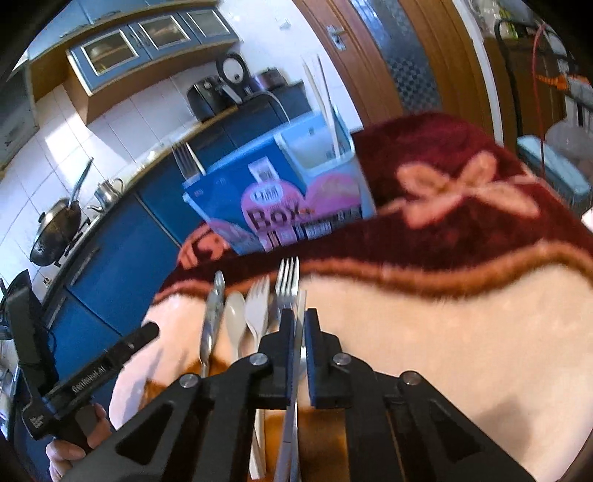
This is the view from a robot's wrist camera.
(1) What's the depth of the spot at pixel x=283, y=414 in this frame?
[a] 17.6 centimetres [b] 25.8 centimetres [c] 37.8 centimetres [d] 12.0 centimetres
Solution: d
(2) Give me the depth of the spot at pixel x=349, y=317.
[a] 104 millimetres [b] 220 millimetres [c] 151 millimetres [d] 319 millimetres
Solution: c
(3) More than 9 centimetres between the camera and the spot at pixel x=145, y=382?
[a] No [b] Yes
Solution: b
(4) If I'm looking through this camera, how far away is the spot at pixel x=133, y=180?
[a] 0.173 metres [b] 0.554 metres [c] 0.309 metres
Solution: b
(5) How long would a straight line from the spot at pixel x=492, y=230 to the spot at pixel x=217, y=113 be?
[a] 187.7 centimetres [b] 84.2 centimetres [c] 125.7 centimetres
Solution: c
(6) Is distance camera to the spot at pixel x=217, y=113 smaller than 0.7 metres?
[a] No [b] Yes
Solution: a
